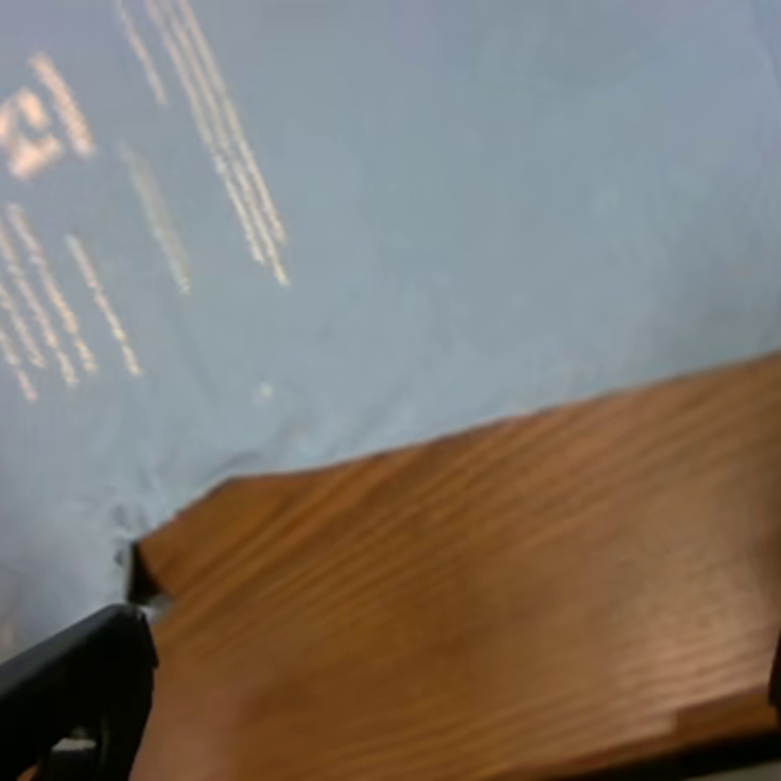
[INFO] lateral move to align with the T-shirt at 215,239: left 0.134 m
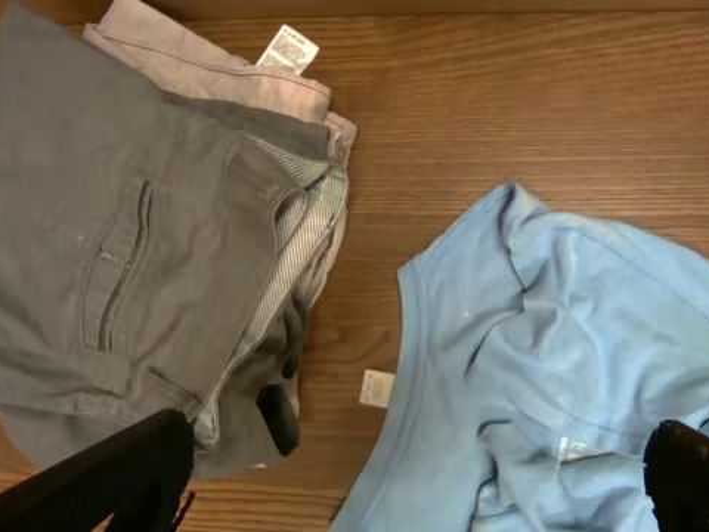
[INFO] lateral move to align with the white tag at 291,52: left 0.108 m
